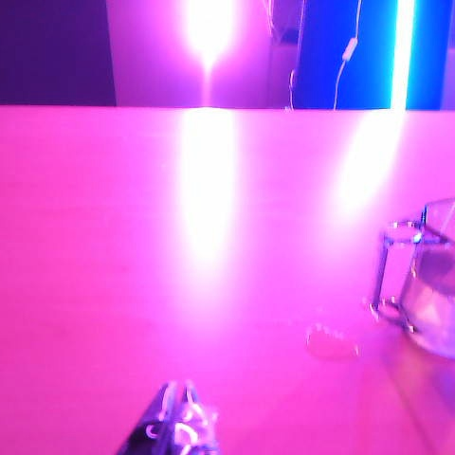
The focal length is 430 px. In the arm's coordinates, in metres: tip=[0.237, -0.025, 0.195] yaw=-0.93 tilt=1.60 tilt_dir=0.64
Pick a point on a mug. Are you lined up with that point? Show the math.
Mug: pixel (454, 279)
Spot straight below the gripper: below the image
Error right in the image ≈ 0.170 m
Error up in the image ≈ 0.183 m
Image right, in the arm's axes = (cos(yaw), sin(yaw)) = (cos(-0.93), sin(-0.93)) = (0.598, -0.802)
Image up, in the arm's axes = (-sin(yaw), cos(yaw)) = (0.802, 0.598)
Move = error right · image right + error up · image up = 0.170 · (0.598, -0.802) + 0.183 · (0.802, 0.598) = (0.248, -0.027) m
Target = tip + move = (0.237, -0.025) + (0.248, -0.027) = (0.485, -0.052) m
Distance to move = √(0.248² + (-0.027)²) = 0.249 m
Lined up (within 0.02 m)? 0.249 ≥ 0.02, so no
